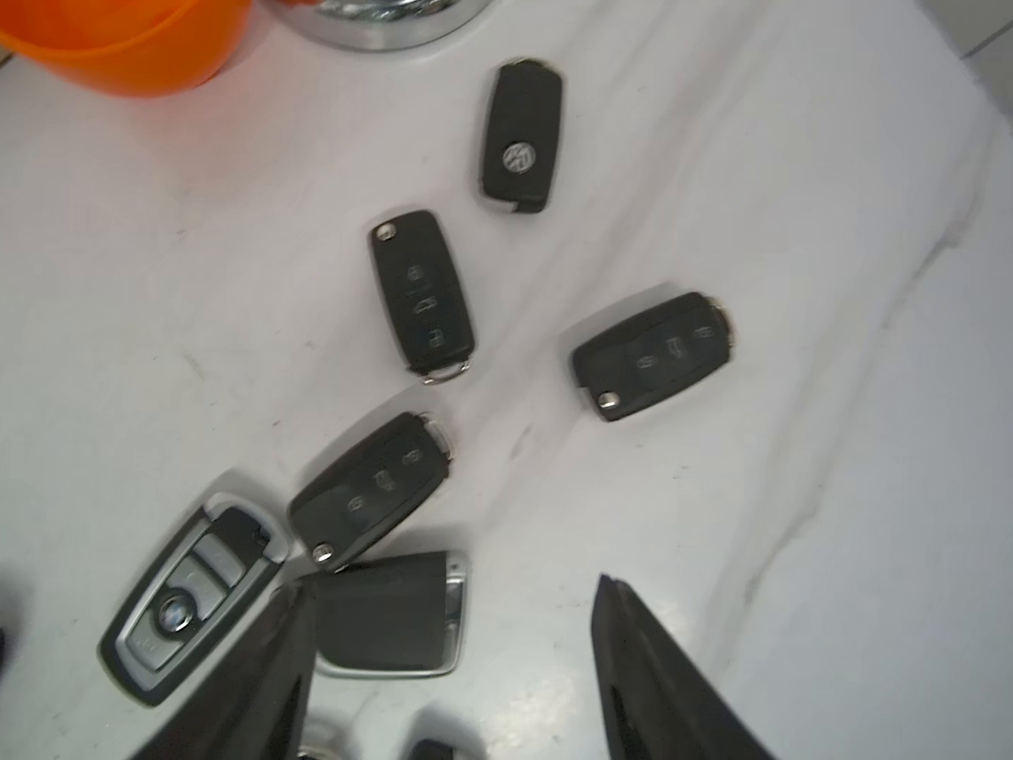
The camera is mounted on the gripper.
Question: Find the real distance, not the image one, between the silver-trimmed car key at (384, 617) and the chrome-framed key at (194, 596). No need to be exact.
Answer: 7 centimetres.

Question: Give me the width of the black fob at (370, 494), please. No need to be exact.
Answer: 3 centimetres.

Question: How far does the black fob at (370, 494) extend at its longest? No need to be exact.
Answer: 6 centimetres.

